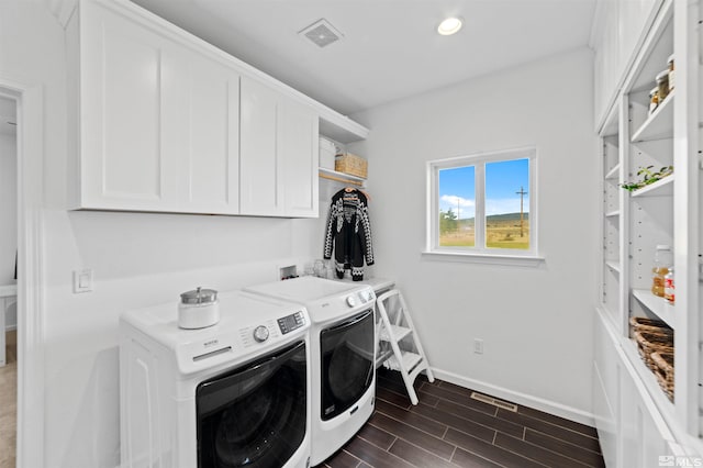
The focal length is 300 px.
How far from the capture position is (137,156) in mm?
1449

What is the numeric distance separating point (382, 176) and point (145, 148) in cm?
206

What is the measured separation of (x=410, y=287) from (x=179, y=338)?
2099 millimetres

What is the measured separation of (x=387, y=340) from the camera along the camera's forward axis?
101 inches

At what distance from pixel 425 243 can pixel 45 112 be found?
2.64m

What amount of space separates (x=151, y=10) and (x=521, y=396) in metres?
3.56

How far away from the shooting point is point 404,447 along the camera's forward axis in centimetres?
185

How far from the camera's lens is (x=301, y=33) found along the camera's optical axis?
1891 mm

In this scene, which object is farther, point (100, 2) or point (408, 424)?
point (408, 424)

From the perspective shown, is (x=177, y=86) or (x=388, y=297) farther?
(x=388, y=297)

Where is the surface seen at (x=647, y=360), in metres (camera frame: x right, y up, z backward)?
(1.12, -0.48, -1.12)

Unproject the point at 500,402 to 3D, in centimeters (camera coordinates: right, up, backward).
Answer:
(117, -132, -233)

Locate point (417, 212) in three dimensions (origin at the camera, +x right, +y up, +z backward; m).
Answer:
(0.63, 0.20, -2.82)

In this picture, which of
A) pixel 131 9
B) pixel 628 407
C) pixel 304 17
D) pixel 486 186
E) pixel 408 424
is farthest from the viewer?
pixel 486 186

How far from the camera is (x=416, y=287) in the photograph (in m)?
2.80

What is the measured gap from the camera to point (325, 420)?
5.64 ft

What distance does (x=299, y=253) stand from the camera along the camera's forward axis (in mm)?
2779

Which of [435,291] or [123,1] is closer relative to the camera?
[123,1]

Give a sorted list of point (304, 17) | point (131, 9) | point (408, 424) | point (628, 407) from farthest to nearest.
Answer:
1. point (408, 424)
2. point (304, 17)
3. point (131, 9)
4. point (628, 407)

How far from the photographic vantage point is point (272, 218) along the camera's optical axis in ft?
8.26

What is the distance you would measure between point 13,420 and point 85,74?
2.24 m

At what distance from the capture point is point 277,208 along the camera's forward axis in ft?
7.09

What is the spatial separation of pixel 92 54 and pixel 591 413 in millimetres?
3545
